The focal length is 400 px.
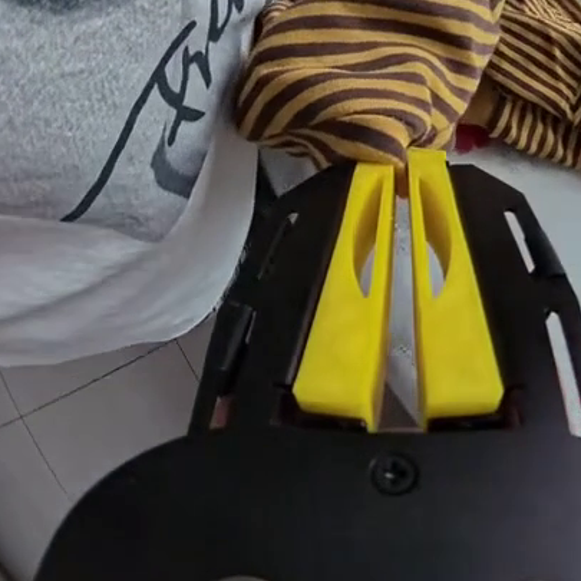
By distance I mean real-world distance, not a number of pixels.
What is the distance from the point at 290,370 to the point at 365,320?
1.6cm

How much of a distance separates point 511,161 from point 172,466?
35.2cm

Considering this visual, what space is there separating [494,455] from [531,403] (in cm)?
1.4

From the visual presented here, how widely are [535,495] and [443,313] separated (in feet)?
0.118

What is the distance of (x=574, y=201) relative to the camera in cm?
30.1

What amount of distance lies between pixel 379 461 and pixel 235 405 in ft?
0.086

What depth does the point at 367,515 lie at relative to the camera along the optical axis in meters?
0.050

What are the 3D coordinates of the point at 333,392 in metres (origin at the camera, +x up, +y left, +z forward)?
(-0.017, -0.007, 0.069)

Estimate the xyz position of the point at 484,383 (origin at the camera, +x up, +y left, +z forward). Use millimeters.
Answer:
(-17, -31, 62)

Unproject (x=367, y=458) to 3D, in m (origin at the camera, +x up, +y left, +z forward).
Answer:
(-0.024, -0.010, 0.055)

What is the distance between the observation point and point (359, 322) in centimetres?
7.6

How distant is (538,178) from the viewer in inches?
11.95

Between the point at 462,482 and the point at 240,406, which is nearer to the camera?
the point at 462,482

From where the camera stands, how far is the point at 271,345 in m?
0.076

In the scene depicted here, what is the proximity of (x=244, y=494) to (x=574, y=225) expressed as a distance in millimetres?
369

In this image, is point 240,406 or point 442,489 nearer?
point 442,489

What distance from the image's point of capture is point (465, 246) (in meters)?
0.079

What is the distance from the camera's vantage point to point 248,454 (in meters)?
0.059

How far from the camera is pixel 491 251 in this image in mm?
77

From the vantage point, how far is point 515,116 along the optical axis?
0.276 m
